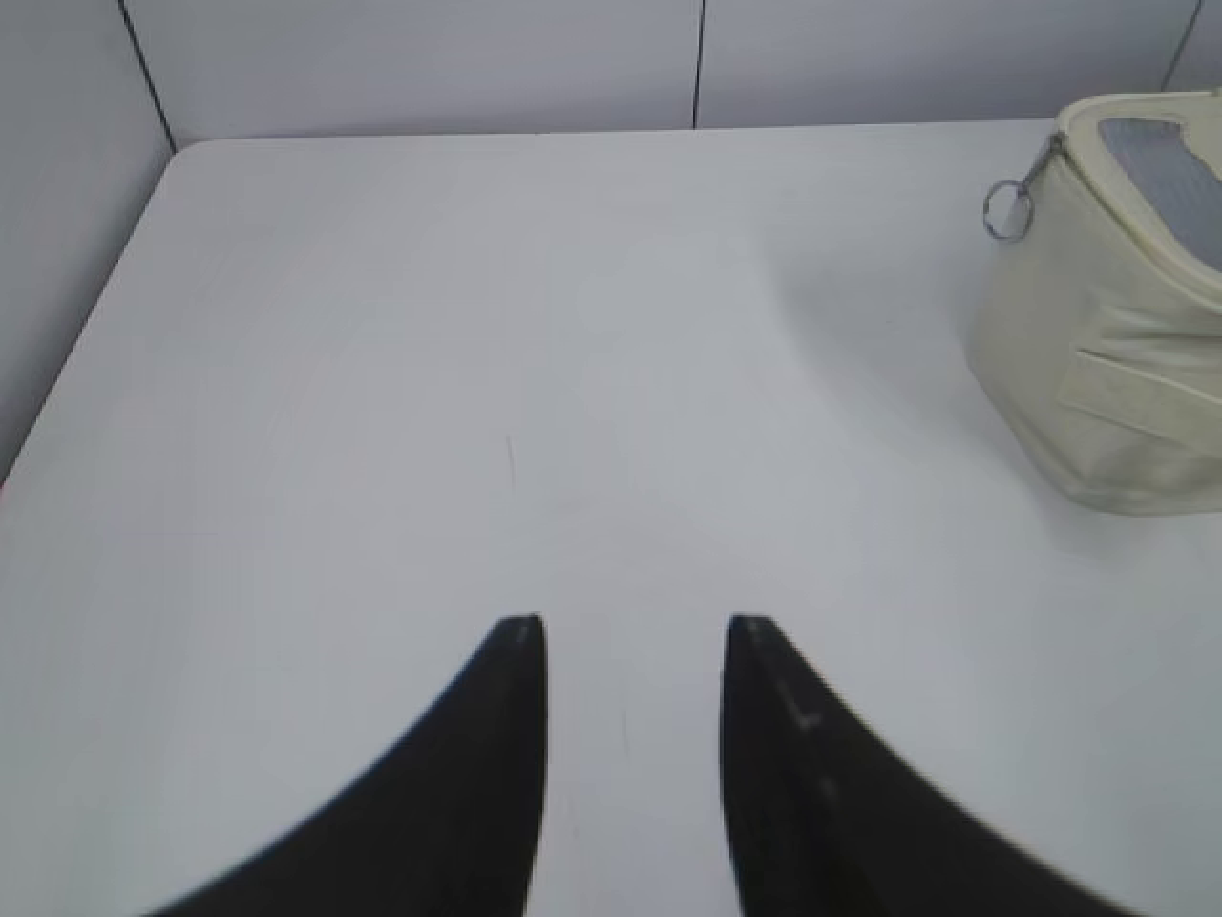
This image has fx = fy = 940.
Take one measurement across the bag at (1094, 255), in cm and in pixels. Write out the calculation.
Real size ~ 18.9 cm
Edge pixels: (1094, 98), (1094, 507)
Size in pixels = 507 - 98 = 409 px
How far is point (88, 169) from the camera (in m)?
0.560
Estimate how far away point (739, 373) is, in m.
0.502
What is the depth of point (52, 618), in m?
0.389
